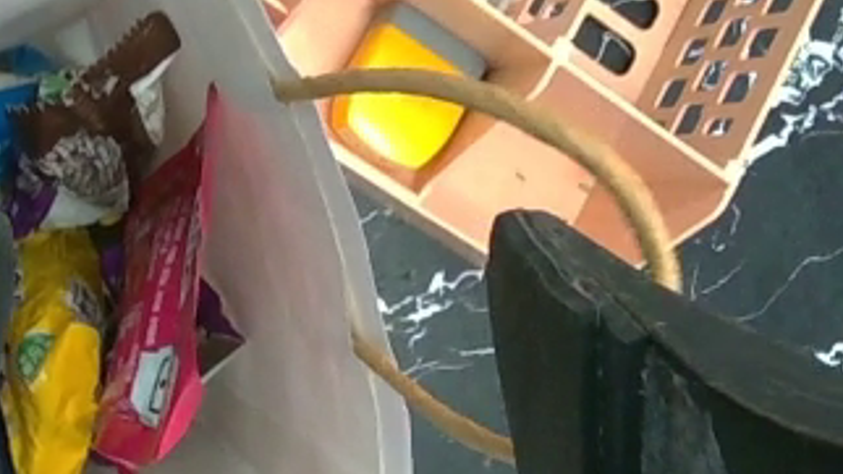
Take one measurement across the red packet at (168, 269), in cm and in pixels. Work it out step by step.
Actual size ≈ 8.6 cm
Endpoints: (141, 467), (185, 147)
Size in the image = √((185 - 141)² + (467 - 147)²) = 323 px
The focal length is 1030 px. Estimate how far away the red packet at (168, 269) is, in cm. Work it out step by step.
Depth = focal length × actual size / size in the image = 1030 × 8.6 / 323 = 27.4 cm
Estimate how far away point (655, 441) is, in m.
0.088
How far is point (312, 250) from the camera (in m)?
0.229
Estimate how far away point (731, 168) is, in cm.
36.3
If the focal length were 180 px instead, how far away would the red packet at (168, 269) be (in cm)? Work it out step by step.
Depth = focal length × actual size / size in the image = 180 × 8.6 / 323 = 4.8 cm
